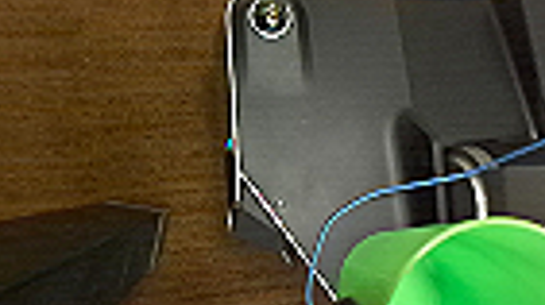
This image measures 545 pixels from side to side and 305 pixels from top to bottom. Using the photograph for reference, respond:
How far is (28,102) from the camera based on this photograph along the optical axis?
67.8 cm

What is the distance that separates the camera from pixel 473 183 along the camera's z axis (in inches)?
13.48

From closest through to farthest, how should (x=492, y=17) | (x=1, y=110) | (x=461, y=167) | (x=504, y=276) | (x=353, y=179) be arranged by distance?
(x=504, y=276)
(x=461, y=167)
(x=353, y=179)
(x=492, y=17)
(x=1, y=110)

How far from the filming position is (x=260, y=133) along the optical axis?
42.2 centimetres

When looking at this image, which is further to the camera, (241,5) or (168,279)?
(168,279)

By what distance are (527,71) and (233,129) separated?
420 mm

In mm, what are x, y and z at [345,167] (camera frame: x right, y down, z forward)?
(89, 19, 416)

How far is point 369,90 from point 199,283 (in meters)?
0.477

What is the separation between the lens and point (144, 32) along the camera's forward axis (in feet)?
2.317

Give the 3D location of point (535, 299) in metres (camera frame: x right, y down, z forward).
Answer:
(0.115, 0.064, 0.145)

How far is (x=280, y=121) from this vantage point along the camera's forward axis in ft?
1.402

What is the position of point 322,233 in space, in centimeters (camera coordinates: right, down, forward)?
(5.7, 9.1, 38.7)

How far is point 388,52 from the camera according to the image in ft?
1.488

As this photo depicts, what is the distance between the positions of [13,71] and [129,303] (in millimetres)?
490

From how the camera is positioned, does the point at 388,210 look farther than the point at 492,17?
No

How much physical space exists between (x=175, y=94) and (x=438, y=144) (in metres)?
0.489

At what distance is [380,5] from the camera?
1.533ft

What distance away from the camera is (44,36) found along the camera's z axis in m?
0.692

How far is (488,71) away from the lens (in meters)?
0.495

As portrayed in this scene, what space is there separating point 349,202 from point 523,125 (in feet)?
0.948

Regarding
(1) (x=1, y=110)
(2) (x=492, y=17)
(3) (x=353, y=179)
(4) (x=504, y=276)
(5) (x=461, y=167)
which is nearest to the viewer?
(4) (x=504, y=276)
